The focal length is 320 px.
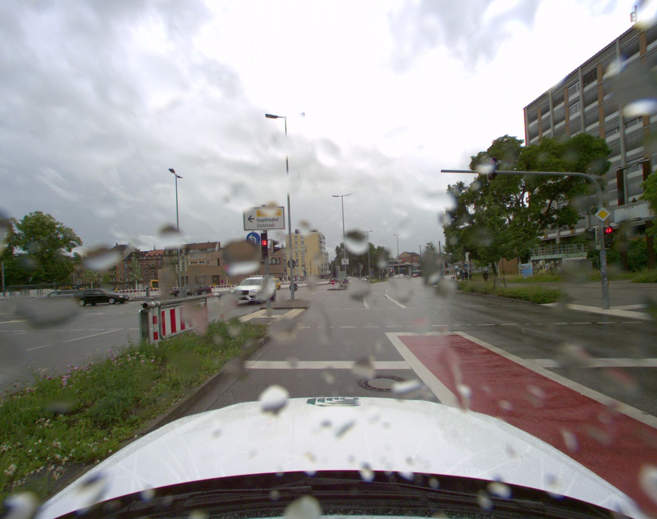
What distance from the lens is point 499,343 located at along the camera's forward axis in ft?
22.9

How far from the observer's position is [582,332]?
7962mm

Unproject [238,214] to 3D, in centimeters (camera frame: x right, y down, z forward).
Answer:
(-368, -180, 1314)

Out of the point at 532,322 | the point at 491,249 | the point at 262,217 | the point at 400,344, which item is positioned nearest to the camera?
the point at 400,344

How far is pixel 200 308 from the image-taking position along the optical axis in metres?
8.24

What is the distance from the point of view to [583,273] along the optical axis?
30.9m

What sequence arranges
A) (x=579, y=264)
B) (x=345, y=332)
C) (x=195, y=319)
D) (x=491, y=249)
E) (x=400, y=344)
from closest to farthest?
(x=400, y=344) → (x=195, y=319) → (x=345, y=332) → (x=491, y=249) → (x=579, y=264)

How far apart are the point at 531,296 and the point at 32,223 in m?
96.9

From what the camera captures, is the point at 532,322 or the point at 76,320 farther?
the point at 76,320

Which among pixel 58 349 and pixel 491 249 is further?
pixel 491 249

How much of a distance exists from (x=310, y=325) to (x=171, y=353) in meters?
5.13

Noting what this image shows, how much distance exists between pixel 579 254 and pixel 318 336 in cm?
3453

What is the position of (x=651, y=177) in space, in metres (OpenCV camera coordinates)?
(14.57, -3.61, 14.63)

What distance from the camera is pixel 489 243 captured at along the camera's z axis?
70.2ft

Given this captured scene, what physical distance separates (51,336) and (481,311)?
49.2 feet

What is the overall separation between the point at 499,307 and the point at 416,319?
227 inches

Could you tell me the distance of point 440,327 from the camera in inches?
369

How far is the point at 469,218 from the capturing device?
48998 mm

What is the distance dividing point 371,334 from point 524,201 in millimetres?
48638

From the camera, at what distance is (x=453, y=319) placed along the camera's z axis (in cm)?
1108

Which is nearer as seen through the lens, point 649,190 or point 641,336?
point 641,336

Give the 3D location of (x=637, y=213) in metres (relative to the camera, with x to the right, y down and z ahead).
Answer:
(29.26, -4.20, 30.54)

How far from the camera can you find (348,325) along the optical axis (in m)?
10.1
